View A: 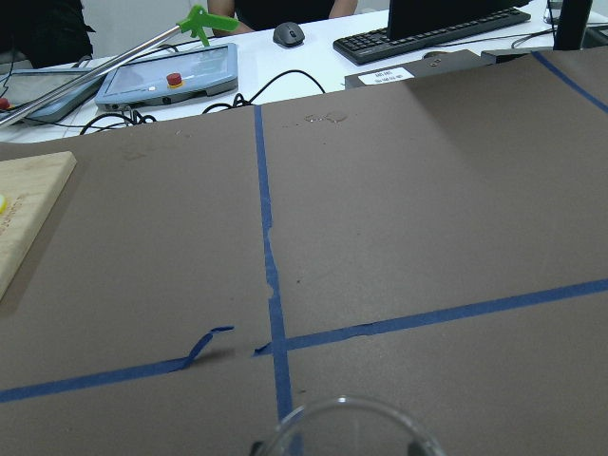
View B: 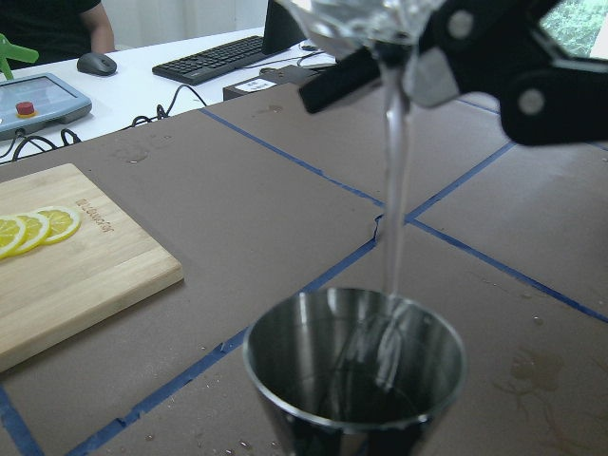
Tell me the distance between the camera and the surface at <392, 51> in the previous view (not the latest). approximately 0.948 meters
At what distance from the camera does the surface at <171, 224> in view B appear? approximately 0.463 meters
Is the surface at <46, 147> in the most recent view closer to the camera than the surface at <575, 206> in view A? nope
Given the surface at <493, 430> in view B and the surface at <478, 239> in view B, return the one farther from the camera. the surface at <478, 239> in view B
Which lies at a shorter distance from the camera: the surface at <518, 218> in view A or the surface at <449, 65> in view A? the surface at <518, 218> in view A
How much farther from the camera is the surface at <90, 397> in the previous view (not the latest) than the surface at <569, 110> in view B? 0.224 meters
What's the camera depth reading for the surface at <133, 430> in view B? approximately 0.285 meters
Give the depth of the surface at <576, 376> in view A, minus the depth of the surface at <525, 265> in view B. -0.173 meters
